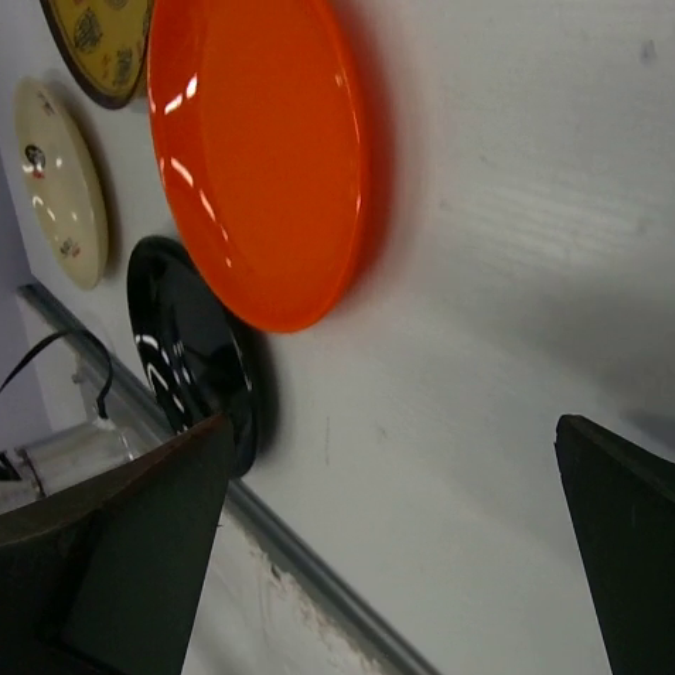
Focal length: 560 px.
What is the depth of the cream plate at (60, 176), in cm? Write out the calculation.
True size ≈ 14.8 cm
Opposite edges: (27, 79), (96, 284)
Size in pixels = sqrt((96 - 27)^2 + (284 - 79)^2) = 216 px
Distance from the camera = focal length * true size / size in pixels = 560 * 14.8 / 216 = 38.4 cm
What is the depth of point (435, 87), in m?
0.17
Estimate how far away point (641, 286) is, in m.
0.14
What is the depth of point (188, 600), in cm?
11.7
